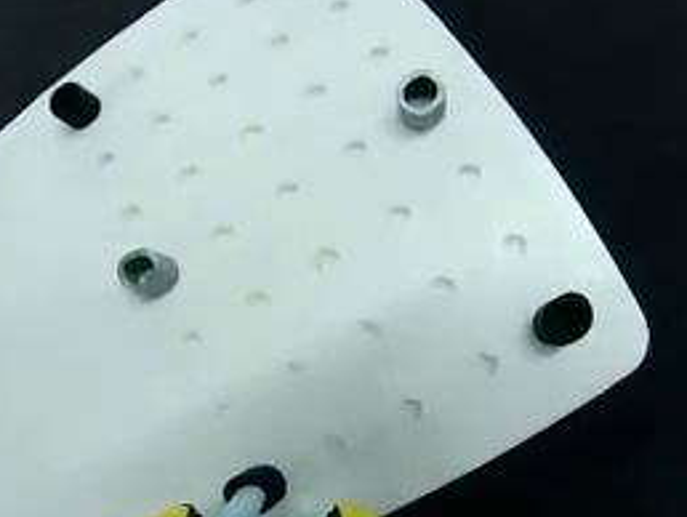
Give me the range from the camera to the spot at (358, 297). Use a full sentence.

The camera's distance to the spot at (358, 297) comes out to 5.3 inches.

depth from camera for the spot at (38, 185)
Use a full sentence.

From the lens, the spot at (38, 185) is about 6.2 inches away.

What's the distance from my viewpoint to the spot at (619, 334)? Use a full sentence.

The spot at (619, 334) appears at a camera distance of 4.9 inches.

Can you tell how far the spot at (65, 70) is from the camera? Tell me briefly.

The camera depth at the spot at (65, 70) is 6.7 inches.

